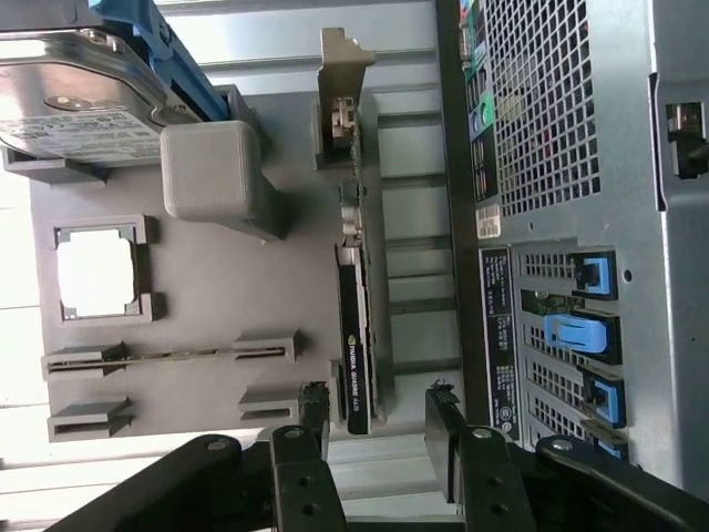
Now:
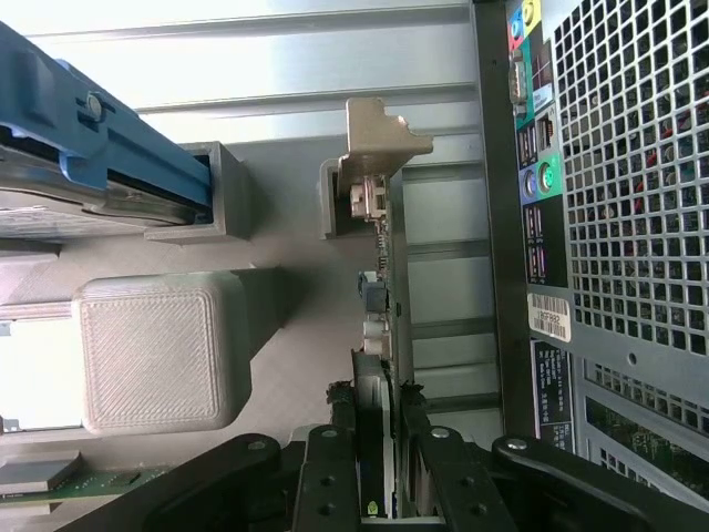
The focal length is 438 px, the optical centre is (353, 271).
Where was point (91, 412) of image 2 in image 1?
[172, 198]
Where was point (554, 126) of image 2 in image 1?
[487, 73]
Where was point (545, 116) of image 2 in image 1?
[482, 67]
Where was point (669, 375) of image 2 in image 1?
[547, 226]
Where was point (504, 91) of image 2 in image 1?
[456, 51]
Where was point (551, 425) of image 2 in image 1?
[495, 316]
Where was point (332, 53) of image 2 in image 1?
[323, 25]
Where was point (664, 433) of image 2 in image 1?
[561, 291]
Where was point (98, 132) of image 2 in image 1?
[168, 47]
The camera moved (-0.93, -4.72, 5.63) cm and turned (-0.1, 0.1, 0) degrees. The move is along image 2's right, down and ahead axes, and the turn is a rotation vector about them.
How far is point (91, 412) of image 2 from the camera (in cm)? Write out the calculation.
In image 1: (172, 198)
Lens distortion: small
With the camera's turn undone = (172, 198) rotated by (0.1, -0.1, 0) degrees = (171, 197)
Parallax in y = 197 - 412 = -215 px
Pixels from centre = 197 - 271 = -74 px
Depth = (focal length * move down - pixels from centre * move ahead) / parallax = (438 * (-4.72) - (-74) * 5.63) / (-215) = (-2067.36 - (-416.62)) / (-215) = -1650.74 / (-215) = 7.7 cm
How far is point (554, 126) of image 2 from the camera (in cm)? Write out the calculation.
In image 1: (487, 73)
Lens distortion: small
With the camera's turn undone = (487, 73) rotated by (0.1, -0.1, 0) degrees = (486, 72)
Parallax in x = 486 - 554 = -68 px
Pixels from centre = 486 - 353 = 133 px
Depth = (focal length * move right - pixels from centre * move ahead) / parallax = (438 * (-0.93) - 133 * 5.63) / (-68) = (-407.34 - 748.79) / (-68) = -1156.13 / (-68) = 17.0 cm
